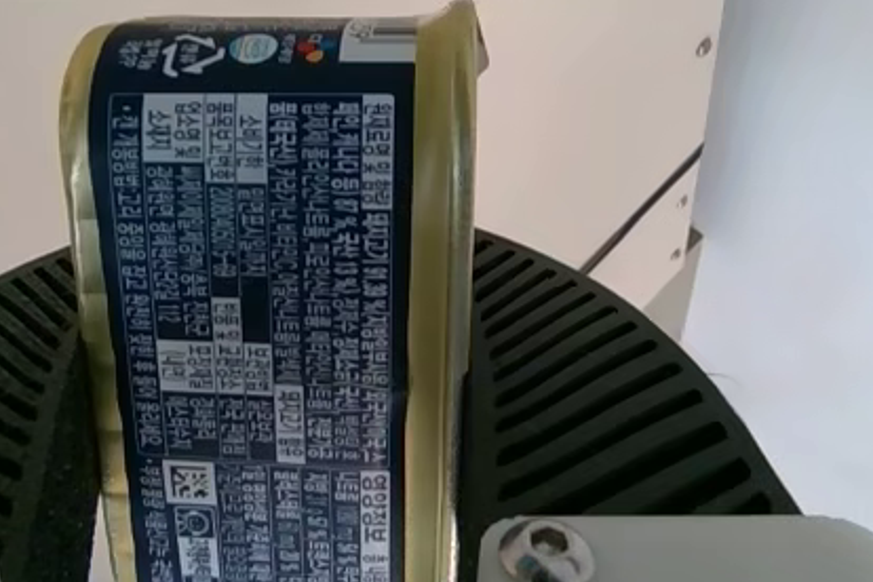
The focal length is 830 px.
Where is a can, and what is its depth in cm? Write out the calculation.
Pixel: (268, 173)
Edge pixels: (81, 312), (469, 332)
Apparent size = √((469 − 81)² + (332 − 312)²) = 389 px
True size ≈ 4.8 cm
Distance from the camera = focal length × true size / apparent size = 830 × 4.8 / 389 = 10.2 cm
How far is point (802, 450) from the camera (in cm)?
80.7
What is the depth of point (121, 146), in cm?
9.7
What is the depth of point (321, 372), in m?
0.10
